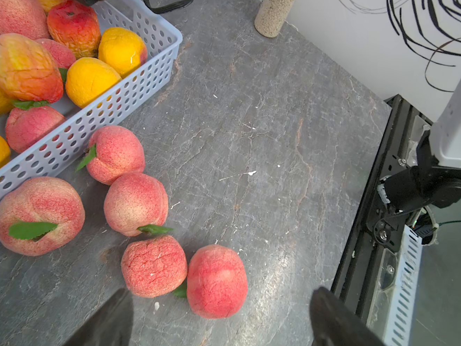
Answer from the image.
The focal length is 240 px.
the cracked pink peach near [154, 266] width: 2.6 inches
